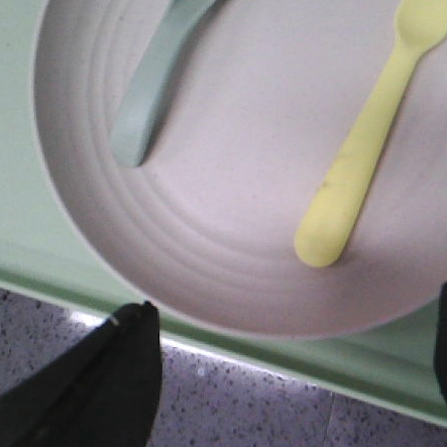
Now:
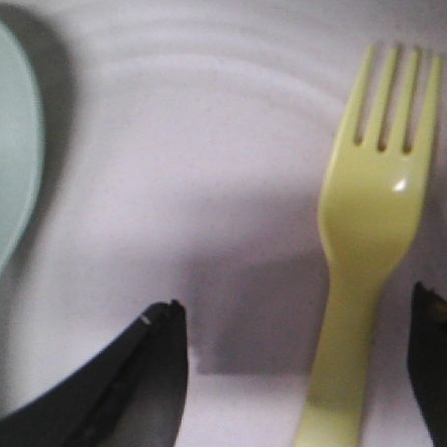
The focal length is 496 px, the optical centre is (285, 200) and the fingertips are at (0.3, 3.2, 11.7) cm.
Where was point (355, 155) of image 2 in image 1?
out of view
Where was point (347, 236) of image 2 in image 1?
[408, 27]
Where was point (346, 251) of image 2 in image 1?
[405, 35]
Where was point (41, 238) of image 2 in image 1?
[231, 1]
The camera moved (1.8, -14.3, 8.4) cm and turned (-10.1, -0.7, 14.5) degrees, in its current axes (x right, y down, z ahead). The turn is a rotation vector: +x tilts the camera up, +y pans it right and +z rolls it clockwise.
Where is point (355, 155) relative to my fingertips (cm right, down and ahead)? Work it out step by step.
In image 1: out of view, so can't triangulate
Depth: about 12.4 cm
Right of the camera = (x - centre x) * depth / focal length = (355 - 285) * 12.4 / 496 = 1.8 cm
Down from the camera = (y - centre y) * depth / focal length = (155 - 200) * 12.4 / 496 = -1.1 cm
Offset = (right, down, depth) - fingertips = (1.8, -1.1, 12.4) - (0.3, 3.2, 11.7) = (1.5, -4.3, 0.7) cm
Between the fingers? no
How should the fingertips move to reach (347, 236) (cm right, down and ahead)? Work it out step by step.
In image 1: (408, 27)
Lens distortion: small
Without the rotation = (408, 27) rotated by (10.1, 0.7, -14.5) degrees = (362, -108)
Disparity in y = -108 - 236 = -344 px
Pixels from centre = -108 - 200 = -308 px
Depth = (focal length * move down - pixels from centre * move ahead) / disparity = (496 * (-14.3) - (-308) * 8.4) / (-344) = (-7092.8 - (-2587.2)) / (-344) = -4505.6 / (-344) = 13.1 cm
Right of the camera = (x - centre x) * depth / focal length = (347 - 285) * 13.1 / 496 = 1.6 cm
Down from the camera = (y - centre y) * depth / focal length = (236 - 200) * 13.1 / 496 = 1.0 cm
Offset = (right, down, depth) - fingertips = (1.6, 1.0, 13.1) - (0.3, 3.2, 11.7) = (1.3, -2.2, 1.4) cm
Between the fingers? no
